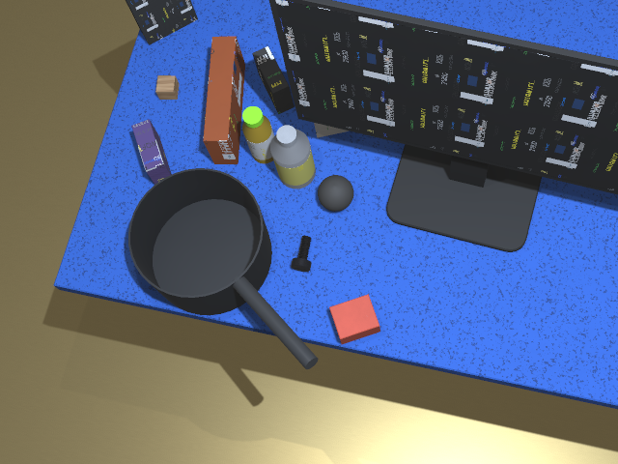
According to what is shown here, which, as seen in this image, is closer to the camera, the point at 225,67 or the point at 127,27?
the point at 225,67

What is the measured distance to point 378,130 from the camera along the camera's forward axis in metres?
1.269

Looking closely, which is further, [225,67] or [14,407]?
[14,407]

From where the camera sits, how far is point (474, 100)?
110.2 centimetres

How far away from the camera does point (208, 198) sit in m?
1.415

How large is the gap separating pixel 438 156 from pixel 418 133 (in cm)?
16.6

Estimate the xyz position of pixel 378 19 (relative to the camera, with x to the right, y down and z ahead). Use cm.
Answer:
(7.8, -24.1, 99.9)

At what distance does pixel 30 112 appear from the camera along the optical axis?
2553 millimetres

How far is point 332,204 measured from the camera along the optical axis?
1.353 m

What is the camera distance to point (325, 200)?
1.354 m

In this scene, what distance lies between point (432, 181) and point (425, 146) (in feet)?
0.399

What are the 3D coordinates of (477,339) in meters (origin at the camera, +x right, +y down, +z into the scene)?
(0.250, 0.160, 1.304)

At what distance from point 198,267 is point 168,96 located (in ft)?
1.003

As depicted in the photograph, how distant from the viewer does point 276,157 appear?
4.345 feet

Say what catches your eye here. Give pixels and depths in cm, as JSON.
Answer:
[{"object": "block", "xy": [167, 87], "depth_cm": 146.5}, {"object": "bottle", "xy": [258, 134], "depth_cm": 134.2}]

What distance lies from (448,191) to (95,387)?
1.260 metres

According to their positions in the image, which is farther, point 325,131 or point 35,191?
point 35,191

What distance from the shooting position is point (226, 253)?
1.385 meters
